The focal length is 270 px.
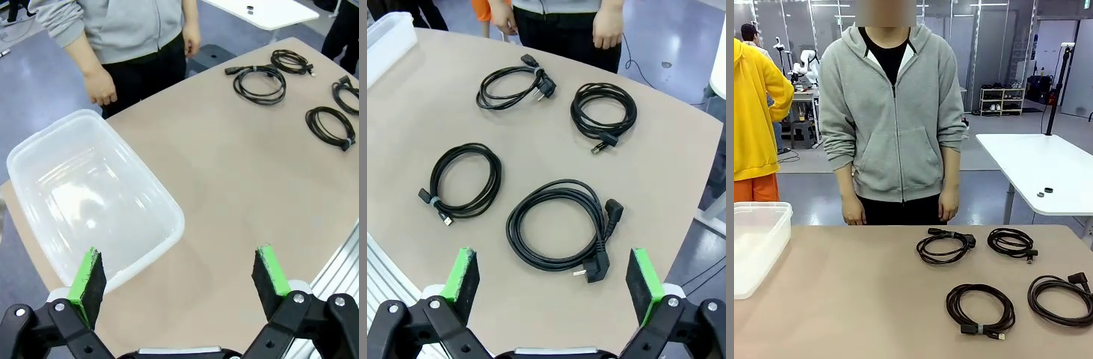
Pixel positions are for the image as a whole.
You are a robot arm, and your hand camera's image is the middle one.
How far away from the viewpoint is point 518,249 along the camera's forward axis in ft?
1.363

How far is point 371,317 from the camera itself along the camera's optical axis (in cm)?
53.9

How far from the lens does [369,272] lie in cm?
59.8

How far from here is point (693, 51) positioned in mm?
1846

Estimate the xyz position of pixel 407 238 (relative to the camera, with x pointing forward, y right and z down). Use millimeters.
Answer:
(466, -267, 113)

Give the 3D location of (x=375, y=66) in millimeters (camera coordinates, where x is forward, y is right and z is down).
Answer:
(698, -549, -367)

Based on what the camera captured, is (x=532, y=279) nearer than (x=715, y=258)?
Yes

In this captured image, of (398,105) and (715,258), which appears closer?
(398,105)

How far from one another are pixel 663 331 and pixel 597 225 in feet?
1.122

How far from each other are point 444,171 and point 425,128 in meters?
0.145

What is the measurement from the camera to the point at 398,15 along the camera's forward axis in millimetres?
744

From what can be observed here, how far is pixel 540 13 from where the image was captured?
29.53 inches

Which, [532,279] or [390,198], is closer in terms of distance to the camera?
[532,279]

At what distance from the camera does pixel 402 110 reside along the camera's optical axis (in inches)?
25.02

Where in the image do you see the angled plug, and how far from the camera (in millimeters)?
[595, 266], 378 millimeters

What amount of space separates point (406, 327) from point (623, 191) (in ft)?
1.355

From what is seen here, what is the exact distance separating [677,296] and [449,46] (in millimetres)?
869

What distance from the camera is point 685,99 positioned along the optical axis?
163.0 centimetres
